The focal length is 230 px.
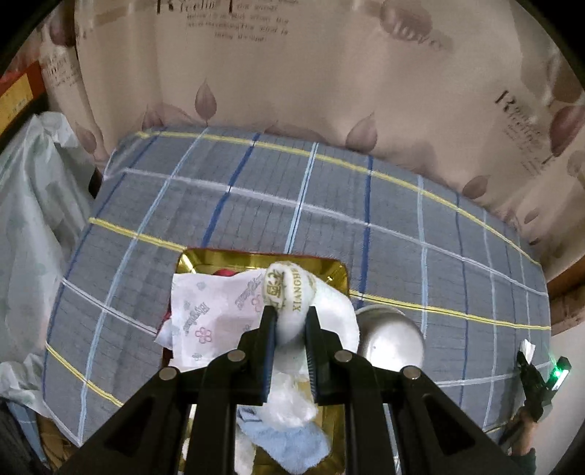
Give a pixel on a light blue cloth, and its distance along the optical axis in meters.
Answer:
(292,444), 0.152 meters

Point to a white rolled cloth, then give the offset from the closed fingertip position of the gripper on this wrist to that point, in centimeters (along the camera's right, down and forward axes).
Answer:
(291, 288), offset (0.2, -1.4, -0.6)

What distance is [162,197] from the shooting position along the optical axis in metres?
0.29

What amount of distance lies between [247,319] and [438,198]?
0.41m

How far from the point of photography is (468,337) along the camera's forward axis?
256 millimetres

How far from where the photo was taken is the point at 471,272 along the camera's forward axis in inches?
12.20

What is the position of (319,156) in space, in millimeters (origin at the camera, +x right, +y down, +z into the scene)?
(52, -162, 356)

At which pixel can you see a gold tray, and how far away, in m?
(256,257), 0.224 m

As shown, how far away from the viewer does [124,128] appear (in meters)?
0.31

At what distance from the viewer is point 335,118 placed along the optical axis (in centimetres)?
31.8

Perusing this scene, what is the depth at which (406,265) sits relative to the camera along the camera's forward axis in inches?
11.65

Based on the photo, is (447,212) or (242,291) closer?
(242,291)

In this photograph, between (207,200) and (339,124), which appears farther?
(339,124)

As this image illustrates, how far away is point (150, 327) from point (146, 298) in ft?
0.12

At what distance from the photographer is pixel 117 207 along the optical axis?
0.898 feet

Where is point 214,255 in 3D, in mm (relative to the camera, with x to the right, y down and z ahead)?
(-76, 4, 222)

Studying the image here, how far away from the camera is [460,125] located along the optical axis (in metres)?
0.25

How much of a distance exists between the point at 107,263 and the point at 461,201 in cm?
64.0

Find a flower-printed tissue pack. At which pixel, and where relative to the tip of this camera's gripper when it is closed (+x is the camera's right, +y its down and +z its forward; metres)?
[212,310], offset (-0.061, 0.013, 0.038)

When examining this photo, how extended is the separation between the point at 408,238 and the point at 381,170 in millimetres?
133

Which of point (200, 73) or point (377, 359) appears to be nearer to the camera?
point (377, 359)

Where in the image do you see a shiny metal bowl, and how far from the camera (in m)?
[389, 338], 0.207 m
